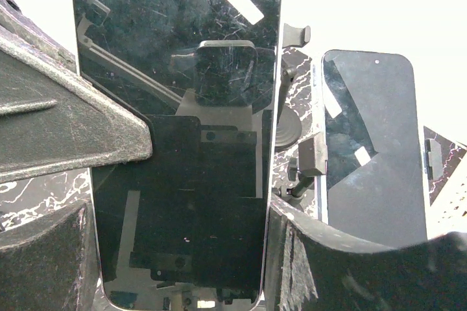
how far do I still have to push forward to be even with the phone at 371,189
about 1.7 cm
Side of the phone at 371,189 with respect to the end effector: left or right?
right
